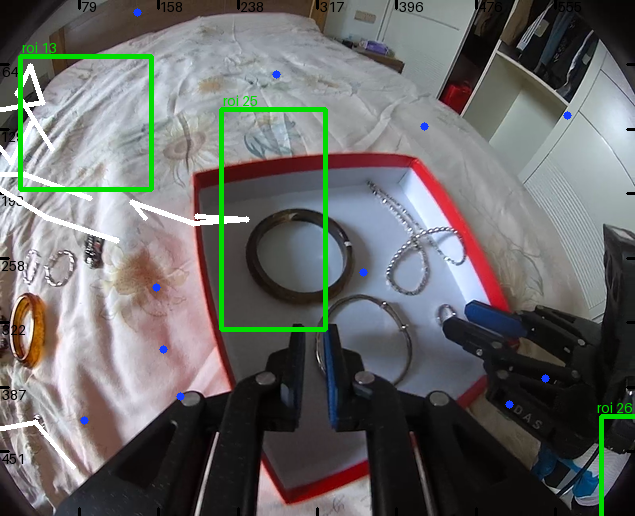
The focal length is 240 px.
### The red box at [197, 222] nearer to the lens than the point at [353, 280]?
yes

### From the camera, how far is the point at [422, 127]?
~30 cm

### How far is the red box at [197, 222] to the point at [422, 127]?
~34 cm

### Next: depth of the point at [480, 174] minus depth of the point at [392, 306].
~10 cm

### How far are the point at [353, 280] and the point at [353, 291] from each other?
~1 cm

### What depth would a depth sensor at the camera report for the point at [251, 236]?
~17 cm

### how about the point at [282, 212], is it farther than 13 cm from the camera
yes

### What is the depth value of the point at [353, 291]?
~17 cm

